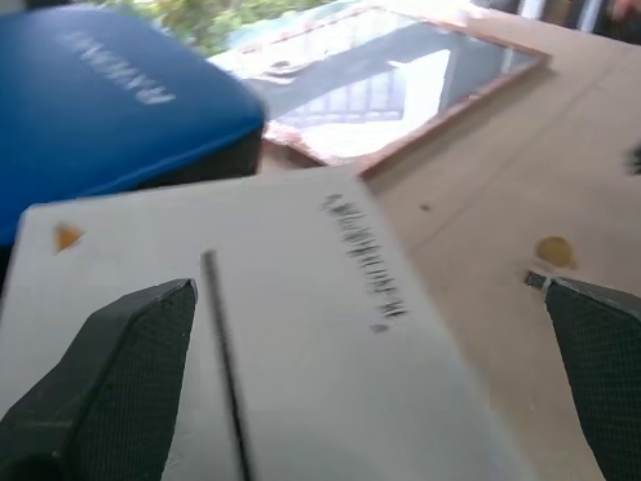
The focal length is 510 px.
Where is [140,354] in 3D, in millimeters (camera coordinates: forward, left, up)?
(73, 26, -17)

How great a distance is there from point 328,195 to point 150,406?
0.394 ft

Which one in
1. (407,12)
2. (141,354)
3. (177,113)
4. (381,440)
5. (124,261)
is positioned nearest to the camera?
(141,354)

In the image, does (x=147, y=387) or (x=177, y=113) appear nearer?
(x=147, y=387)

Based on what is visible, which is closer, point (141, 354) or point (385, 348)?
point (141, 354)

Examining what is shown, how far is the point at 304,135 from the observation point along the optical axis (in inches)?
17.88

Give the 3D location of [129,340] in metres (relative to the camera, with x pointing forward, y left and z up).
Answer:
(0.070, 0.027, -0.014)

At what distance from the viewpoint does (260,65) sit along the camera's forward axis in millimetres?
557

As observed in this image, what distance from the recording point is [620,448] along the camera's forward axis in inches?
2.94

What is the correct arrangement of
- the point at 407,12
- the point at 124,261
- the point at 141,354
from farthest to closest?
1. the point at 407,12
2. the point at 124,261
3. the point at 141,354

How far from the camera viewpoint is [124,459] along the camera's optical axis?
2.62 inches

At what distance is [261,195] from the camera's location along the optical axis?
0.599ft

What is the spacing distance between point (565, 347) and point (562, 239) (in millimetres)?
286

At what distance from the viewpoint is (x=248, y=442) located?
115mm

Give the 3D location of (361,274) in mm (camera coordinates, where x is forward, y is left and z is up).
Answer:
(157, -13, -10)

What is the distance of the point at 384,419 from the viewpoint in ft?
0.397

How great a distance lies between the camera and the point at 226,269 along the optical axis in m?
0.156

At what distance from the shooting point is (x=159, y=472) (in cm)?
7.8

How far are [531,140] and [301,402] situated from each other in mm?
449

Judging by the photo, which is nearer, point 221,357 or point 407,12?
point 221,357

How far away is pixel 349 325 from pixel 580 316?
0.218 ft

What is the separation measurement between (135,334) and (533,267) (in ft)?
1.118

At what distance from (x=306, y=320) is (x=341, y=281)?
19 millimetres
